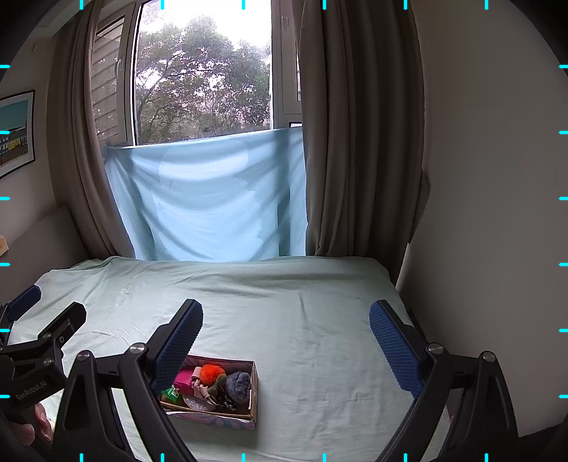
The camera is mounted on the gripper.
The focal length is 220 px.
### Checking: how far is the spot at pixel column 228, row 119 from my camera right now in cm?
96.1 cm

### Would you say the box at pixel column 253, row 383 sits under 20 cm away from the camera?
no

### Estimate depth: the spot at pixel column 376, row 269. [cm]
87.3 cm

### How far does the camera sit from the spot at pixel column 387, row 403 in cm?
40.3 cm

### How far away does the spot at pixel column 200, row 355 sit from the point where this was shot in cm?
57.1 cm

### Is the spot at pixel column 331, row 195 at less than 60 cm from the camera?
no

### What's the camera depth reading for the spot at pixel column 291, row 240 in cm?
117.7 cm

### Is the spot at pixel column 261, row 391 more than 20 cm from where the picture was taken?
yes

